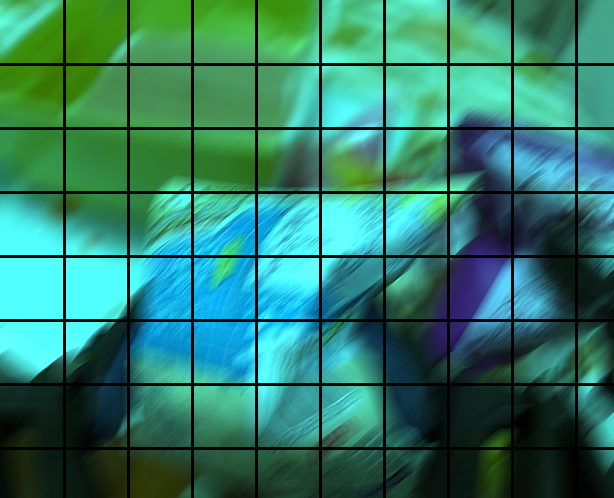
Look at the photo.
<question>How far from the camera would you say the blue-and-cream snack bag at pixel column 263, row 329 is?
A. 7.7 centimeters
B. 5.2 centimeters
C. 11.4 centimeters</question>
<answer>A. 7.7 centimeters</answer>
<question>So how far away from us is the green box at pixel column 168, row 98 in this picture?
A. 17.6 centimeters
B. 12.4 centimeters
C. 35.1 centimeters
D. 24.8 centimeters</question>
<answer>C. 35.1 centimeters</answer>
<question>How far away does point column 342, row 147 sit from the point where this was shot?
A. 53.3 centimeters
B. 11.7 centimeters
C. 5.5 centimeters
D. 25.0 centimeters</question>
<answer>D. 25.0 centimeters</answer>
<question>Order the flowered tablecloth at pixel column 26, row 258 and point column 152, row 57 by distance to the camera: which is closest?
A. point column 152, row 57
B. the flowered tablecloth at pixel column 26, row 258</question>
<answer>B. the flowered tablecloth at pixel column 26, row 258</answer>
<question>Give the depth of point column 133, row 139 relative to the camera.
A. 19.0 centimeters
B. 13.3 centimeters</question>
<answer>A. 19.0 centimeters</answer>
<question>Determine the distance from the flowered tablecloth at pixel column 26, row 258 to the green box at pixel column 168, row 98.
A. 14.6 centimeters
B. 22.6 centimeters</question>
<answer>B. 22.6 centimeters</answer>
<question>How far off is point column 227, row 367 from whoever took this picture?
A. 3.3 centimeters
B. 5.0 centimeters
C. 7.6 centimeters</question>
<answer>C. 7.6 centimeters</answer>
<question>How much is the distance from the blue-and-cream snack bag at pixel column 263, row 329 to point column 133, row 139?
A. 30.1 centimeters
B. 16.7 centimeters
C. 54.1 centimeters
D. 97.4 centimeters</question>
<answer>B. 16.7 centimeters</answer>
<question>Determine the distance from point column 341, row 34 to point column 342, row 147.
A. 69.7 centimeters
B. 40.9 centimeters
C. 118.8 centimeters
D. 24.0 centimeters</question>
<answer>A. 69.7 centimeters</answer>
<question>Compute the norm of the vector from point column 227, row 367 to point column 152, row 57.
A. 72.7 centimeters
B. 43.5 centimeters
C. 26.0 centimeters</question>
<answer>B. 43.5 centimeters</answer>
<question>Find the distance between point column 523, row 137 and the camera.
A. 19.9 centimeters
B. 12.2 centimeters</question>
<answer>B. 12.2 centimeters</answer>
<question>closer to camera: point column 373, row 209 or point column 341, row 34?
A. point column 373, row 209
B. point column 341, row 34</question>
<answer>A. point column 373, row 209</answer>
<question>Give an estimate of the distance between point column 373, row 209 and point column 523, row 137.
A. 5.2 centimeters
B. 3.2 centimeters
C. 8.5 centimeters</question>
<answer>C. 8.5 centimeters</answer>
